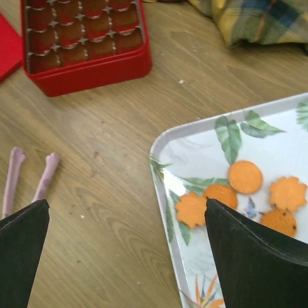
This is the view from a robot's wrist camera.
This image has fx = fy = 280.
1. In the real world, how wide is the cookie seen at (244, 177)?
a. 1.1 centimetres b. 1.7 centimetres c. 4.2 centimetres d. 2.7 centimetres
c.
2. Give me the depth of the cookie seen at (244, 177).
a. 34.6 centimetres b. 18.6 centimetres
a.
